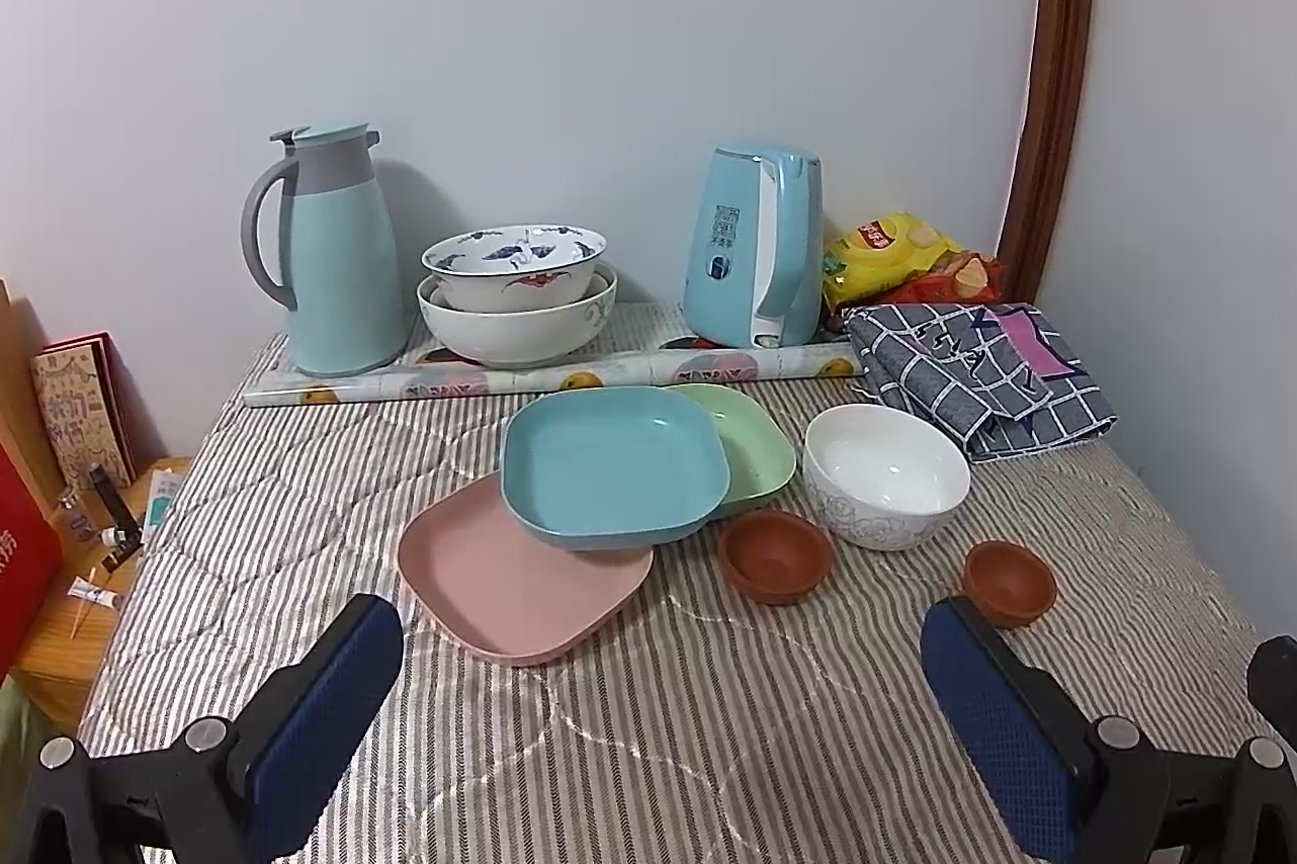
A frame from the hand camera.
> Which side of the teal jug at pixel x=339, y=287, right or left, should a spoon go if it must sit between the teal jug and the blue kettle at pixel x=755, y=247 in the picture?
right
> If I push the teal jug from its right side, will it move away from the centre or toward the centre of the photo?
away from the centre
